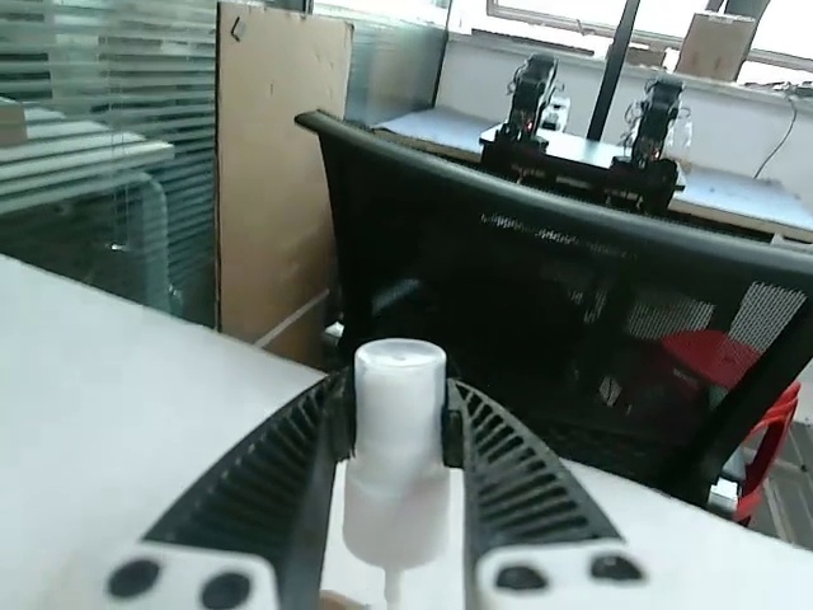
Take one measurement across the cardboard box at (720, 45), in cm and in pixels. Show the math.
Actual size ≈ 19.2 cm
Edge pixels: (684, 39), (747, 51)
Apparent size = sqrt((747 - 684)^2 + (51 - 39)^2) = 64 px
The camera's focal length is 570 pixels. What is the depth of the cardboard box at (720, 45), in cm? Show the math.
Depth = focal length * actual size / apparent size = 570 * 19.2 / 64 = 171.0 cm
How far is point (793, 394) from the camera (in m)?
1.26
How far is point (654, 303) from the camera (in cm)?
46.3
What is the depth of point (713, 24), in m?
1.74
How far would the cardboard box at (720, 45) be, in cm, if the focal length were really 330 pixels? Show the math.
Depth = focal length * actual size / apparent size = 330 * 19.2 / 64 = 99.0 cm
